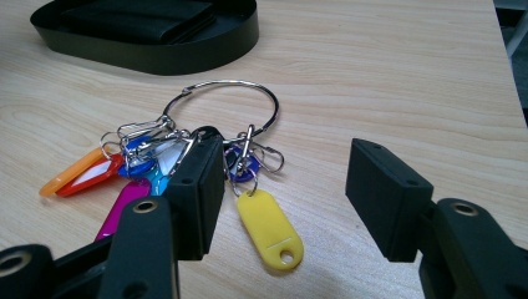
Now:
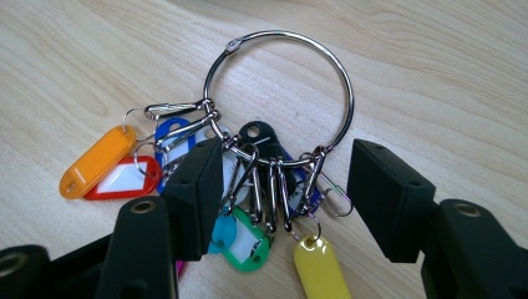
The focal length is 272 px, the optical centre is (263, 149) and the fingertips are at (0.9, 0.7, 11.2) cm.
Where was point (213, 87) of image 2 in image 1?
[171, 114]
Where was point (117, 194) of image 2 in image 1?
[84, 184]
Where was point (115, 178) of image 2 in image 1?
[85, 175]
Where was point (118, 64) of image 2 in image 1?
[106, 117]
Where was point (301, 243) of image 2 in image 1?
[242, 195]
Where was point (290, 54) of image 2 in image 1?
[230, 92]
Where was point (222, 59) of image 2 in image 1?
[178, 98]
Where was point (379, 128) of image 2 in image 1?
[302, 118]
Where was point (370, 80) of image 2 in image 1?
[291, 94]
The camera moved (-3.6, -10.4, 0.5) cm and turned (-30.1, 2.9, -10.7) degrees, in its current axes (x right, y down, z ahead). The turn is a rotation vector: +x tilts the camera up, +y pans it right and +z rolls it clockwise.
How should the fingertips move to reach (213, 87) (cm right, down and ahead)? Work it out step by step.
Match in image 1: (171, 114)
Lens distortion: small
Corrected for the turn = (171, 114) rotated by (30.1, -2.9, 10.7) degrees = (154, -87)
Parallax in y = -87 - 87 = -174 px
Pixels from centre = -87 - 149 = -236 px
Depth = (focal length * move down - pixels from centre * move ahead) / parallax = (272 * (-10.4) - (-236) * 0.5) / (-174) = (-2828.8 - (-118)) / (-174) = -2710.8 / (-174) = 15.6 cm
Right of the camera = (x - centre x) * depth / focal length = (213 - 263) * 15.6 / 272 = -2.9 cm
Down from the camera = (y - centre y) * depth / focal length = (87 - 149) * 15.6 / 272 = -3.6 cm
From the fingertips = (right, down, depth) - fingertips = (-2.9, -3.6, 15.6) - (0.9, 0.7, 11.2) = (-3.8, -4.3, 4.4) cm
Between the fingers? no
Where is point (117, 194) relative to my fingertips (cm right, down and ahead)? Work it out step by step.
Match in image 1: (84, 184)
Lens distortion: small
Corrected for the turn = (84, 184) rotated by (30.1, -2.9, 10.7) degrees = (52, -9)
Parallax in y = -9 - 194 = -203 px
Pixels from centre = -9 - 149 = -158 px
Depth = (focal length * move down - pixels from centre * move ahead) / parallax = (272 * (-10.4) - (-158) * 0.5) / (-203) = (-2828.8 - (-79)) / (-203) = -2749.8 / (-203) = 13.5 cm
Right of the camera = (x - centre x) * depth / focal length = (117 - 263) * 13.5 / 272 = -7.2 cm
Down from the camera = (y - centre y) * depth / focal length = (194 - 149) * 13.5 / 272 = 2.2 cm
From the fingertips = (right, down, depth) - fingertips = (-7.2, 2.2, 13.5) - (0.9, 0.7, 11.2) = (-8.1, 1.5, 2.3) cm
Between the fingers? no
